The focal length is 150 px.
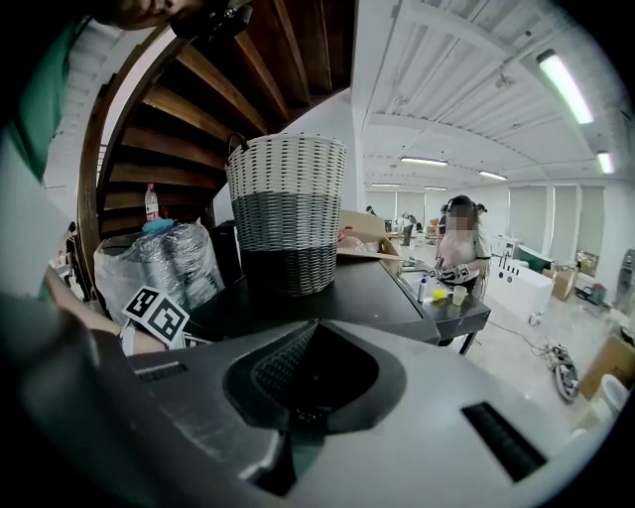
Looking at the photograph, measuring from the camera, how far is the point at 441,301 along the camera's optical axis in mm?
742

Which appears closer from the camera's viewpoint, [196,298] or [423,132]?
[196,298]

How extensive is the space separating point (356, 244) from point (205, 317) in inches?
36.30

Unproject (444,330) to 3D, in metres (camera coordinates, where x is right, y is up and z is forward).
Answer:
(0.650, -0.428, 0.573)

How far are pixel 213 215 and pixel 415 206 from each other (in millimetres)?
5418

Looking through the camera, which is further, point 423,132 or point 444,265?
point 423,132

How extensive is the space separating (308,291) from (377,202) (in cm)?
474.8

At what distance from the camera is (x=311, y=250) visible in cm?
40.0

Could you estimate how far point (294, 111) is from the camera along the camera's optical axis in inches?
48.54

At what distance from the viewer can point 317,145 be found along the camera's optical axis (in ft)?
0.999

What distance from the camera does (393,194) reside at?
435.2 centimetres

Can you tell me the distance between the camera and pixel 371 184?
4.315 m

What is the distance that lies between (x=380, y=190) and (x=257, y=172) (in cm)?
481.9

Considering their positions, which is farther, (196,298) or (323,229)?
(196,298)

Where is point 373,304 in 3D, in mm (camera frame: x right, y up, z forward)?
(139, -143, 354)

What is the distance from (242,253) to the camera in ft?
1.451

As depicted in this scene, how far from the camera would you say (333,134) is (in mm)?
1365
